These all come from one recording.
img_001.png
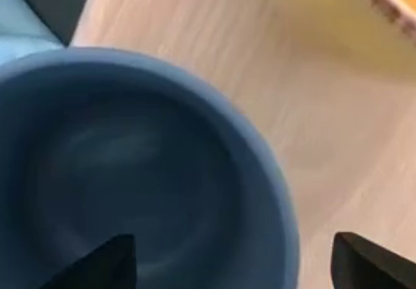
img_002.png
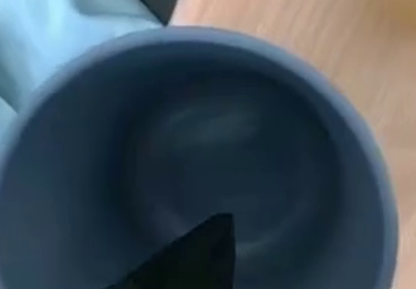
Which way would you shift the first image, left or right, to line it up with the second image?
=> right
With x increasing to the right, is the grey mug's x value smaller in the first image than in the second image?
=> yes
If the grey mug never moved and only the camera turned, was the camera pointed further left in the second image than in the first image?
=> yes
